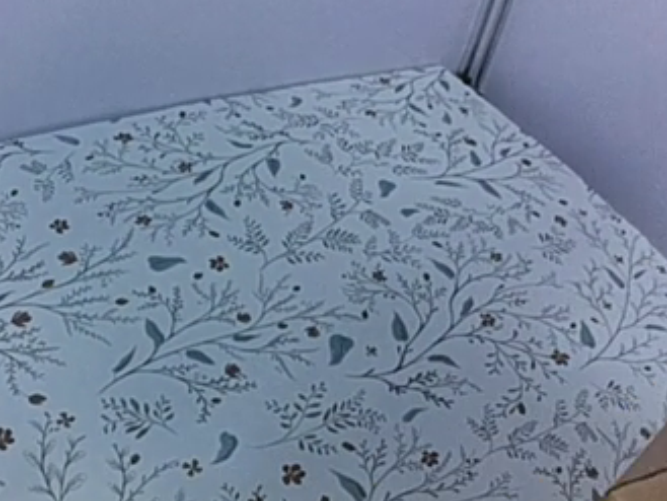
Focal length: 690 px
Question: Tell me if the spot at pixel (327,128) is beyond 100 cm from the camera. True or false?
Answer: False.

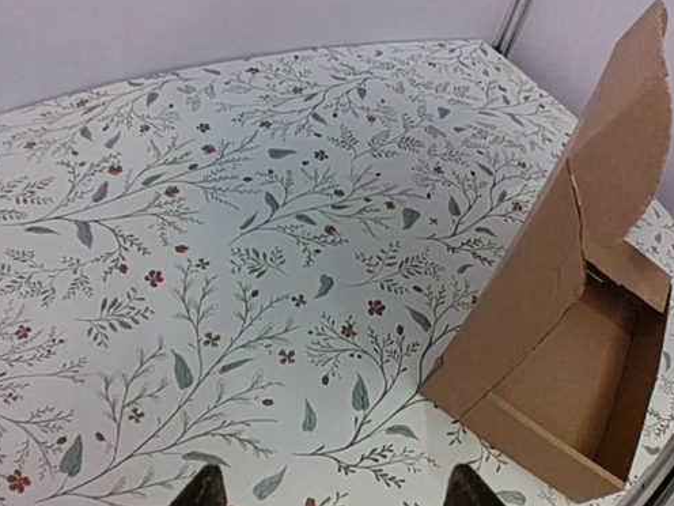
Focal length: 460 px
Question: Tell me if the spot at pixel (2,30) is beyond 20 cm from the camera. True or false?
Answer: True.

